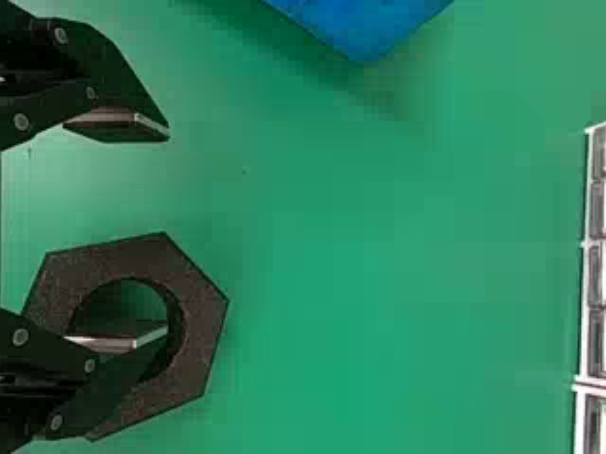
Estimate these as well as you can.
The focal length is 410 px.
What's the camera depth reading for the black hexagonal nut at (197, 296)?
Approximately 0.213 meters.

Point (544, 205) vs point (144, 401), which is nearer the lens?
Point (144, 401), I think.

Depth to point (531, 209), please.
That's 0.434 meters.

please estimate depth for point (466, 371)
The camera is 0.357 meters from point (466, 371).

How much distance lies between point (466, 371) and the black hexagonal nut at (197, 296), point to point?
It comes to 0.266 meters.

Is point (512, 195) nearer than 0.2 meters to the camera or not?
No

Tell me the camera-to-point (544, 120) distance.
Estimated at 0.468 meters.

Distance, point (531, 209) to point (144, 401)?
About 0.419 meters apart.

